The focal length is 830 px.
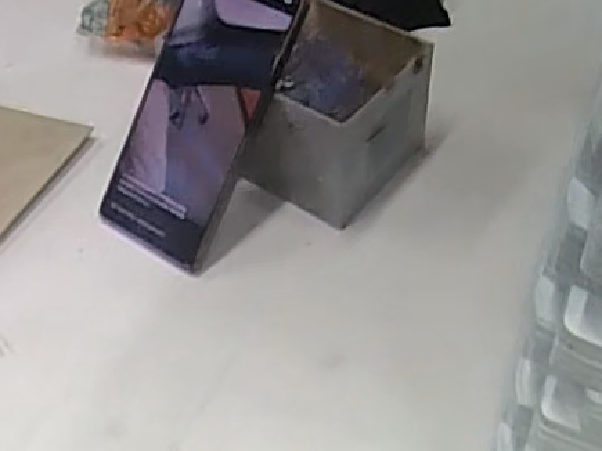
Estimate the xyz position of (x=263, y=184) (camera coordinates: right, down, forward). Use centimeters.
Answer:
(-2.2, -2.4, 49.0)

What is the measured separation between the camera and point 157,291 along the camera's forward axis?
0.462 m

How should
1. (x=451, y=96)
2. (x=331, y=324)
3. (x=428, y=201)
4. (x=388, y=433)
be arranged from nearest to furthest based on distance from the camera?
(x=388, y=433) → (x=331, y=324) → (x=428, y=201) → (x=451, y=96)

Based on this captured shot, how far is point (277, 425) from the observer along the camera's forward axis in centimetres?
40.3

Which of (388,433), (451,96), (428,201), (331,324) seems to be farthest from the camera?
(451,96)

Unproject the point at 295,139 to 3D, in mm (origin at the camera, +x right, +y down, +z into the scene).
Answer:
(-3, -47, 451)

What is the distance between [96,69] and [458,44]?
0.276 meters

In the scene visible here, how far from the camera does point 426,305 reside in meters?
0.462

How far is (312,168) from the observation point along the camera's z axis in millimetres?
469

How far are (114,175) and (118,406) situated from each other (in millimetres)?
140

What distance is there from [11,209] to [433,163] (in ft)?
0.851

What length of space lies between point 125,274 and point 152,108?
3.72 inches

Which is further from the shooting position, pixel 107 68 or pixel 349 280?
pixel 107 68

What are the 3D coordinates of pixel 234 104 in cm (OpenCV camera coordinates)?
(-3.6, -6.6, 45.3)

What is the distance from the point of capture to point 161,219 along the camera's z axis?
1.563 feet

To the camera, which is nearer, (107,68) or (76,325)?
(76,325)

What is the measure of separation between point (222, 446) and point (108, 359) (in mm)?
81

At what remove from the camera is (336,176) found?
0.480m

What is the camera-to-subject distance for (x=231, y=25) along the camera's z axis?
17.85 inches

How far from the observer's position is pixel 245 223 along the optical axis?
0.491m

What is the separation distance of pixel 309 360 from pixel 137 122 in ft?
0.553

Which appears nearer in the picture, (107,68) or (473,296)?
(473,296)

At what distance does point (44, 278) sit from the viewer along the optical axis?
1.538 ft
